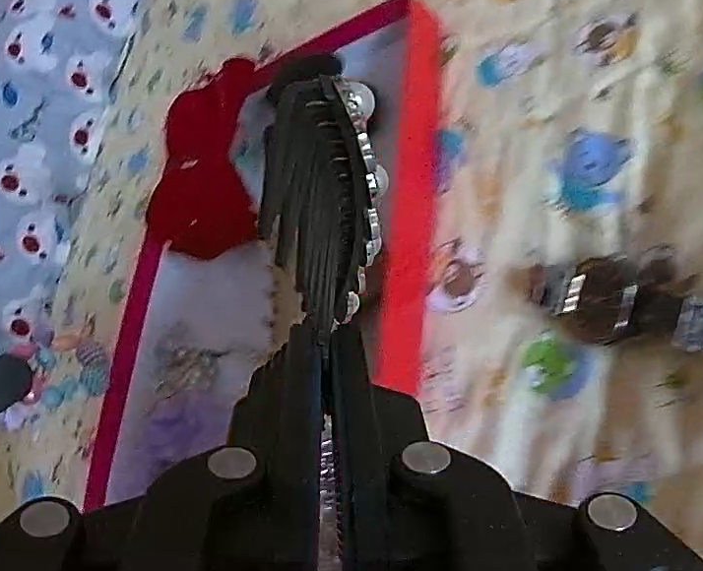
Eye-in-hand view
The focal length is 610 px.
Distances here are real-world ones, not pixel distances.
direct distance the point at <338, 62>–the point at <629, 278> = 8.1 in
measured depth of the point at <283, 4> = 15.6 in
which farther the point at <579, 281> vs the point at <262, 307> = the point at <262, 307>
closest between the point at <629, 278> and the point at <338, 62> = the point at <629, 278>
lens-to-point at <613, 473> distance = 6.8 in
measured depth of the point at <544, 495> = 7.6 in
